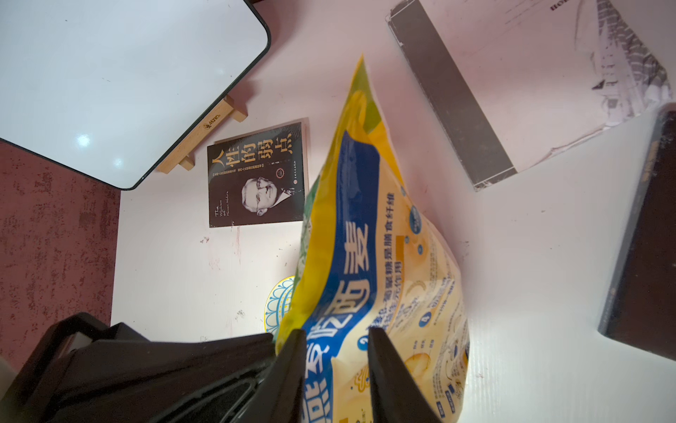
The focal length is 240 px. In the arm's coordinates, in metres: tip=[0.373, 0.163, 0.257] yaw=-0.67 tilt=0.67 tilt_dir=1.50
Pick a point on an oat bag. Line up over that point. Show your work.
Oat bag: pixel (379, 274)
Spot straight below the gripper: (339, 338)
Offset right in the image ≈ 0.014 m
Offset up in the image ≈ 0.024 m
Image right, in the arm's axes = (cos(yaw), sin(yaw)) = (cos(-0.67), sin(-0.67)) = (0.784, -0.621)
Image up, in the arm's axes = (-sin(yaw), cos(yaw)) = (0.621, 0.784)
Move = offset right × image right + offset up × image up = 0.014 × (0.784, -0.621) + 0.024 × (0.621, 0.784) = (0.026, 0.010) m
Goal = tip + move = (0.373, 0.163) + (0.026, 0.010) = (0.399, 0.173) m
Distance to move = √(0.026² + 0.010²) = 0.028 m
Lined up already (within 0.02 m)? 0.028 ≥ 0.02, so no
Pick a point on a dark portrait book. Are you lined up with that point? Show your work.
Dark portrait book: pixel (257, 166)
Spot straight below the gripper: (339, 338)
Offset right in the image ≈ -0.245 m
Offset up in the image ≈ 0.138 m
Image right, in the arm's axes = (cos(yaw), sin(yaw)) = (cos(-0.67), sin(-0.67)) = (0.784, -0.621)
Image up, in the arm's axes = (-sin(yaw), cos(yaw)) = (0.621, 0.784)
Move = offset right × image right + offset up × image up = -0.245 × (0.784, -0.621) + 0.138 × (0.621, 0.784) = (-0.106, 0.260) m
Goal = tip + move = (0.373, 0.163) + (-0.106, 0.260) = (0.267, 0.423) m
Distance to move = √((-0.106)² + 0.260²) = 0.281 m
Lined up (within 0.02 m)? 0.281 ≥ 0.02, so no
